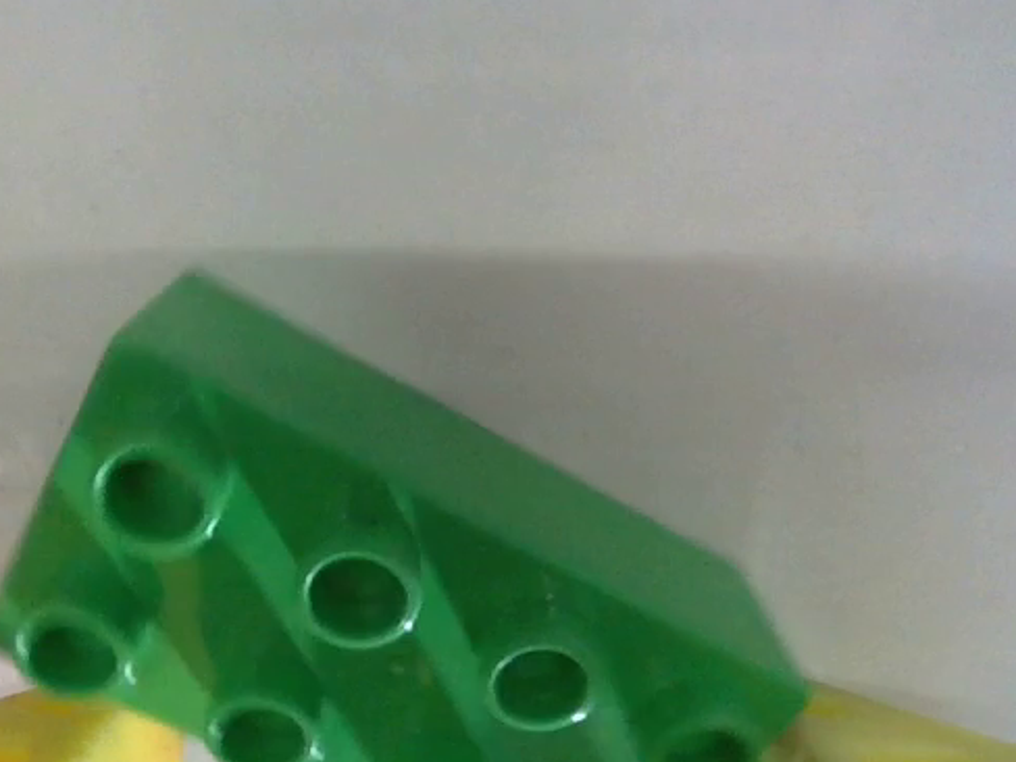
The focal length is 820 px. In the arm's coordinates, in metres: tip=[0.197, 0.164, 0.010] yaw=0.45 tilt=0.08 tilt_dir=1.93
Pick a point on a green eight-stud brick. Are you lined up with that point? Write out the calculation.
Green eight-stud brick: at (396, 619)
Spot straight below the gripper: (445, 702)
Gap right in the image ≈ -0.004 m
Gap up in the image ≈ 0.028 m
Image right, in the arm's axes = (cos(yaw), sin(yaw)) = (cos(0.45), sin(0.45)) = (0.900, 0.435)
Image up, in the arm's axes = (-sin(yaw), cos(yaw)) = (-0.435, 0.900)
Move = gap right * image right + gap up * image up = -0.004 * (0.900, 0.435) + 0.028 * (-0.435, 0.900) = (-0.016, 0.023) m
Target = tip + move = (0.197, 0.164) + (-0.016, 0.023) = (0.181, 0.187) m
Distance to move = sqrt((-0.016)^2 + 0.023^2) = 0.028 m
Lined up (within 0.02 m)? 0.028 >= 0.02, so no
